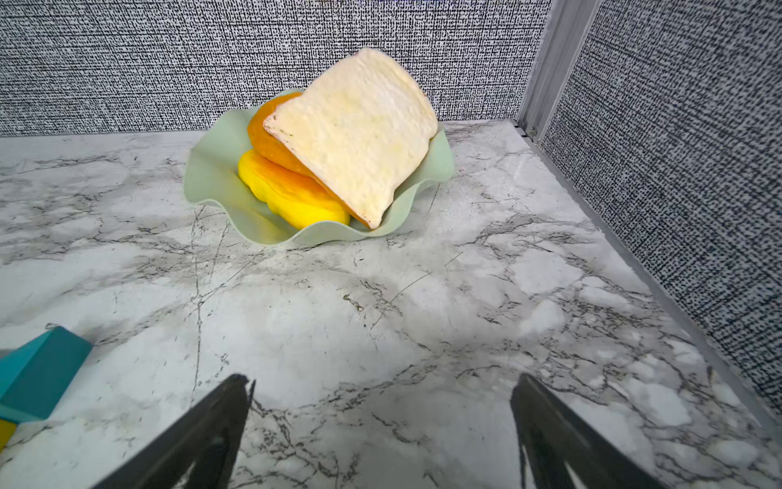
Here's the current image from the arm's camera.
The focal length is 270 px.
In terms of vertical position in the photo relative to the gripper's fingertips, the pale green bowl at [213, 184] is further up.
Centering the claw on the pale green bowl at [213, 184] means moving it 13.7 cm left and 2.6 cm up.
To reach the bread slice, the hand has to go left.
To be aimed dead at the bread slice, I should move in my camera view up.
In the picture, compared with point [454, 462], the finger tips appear higher.
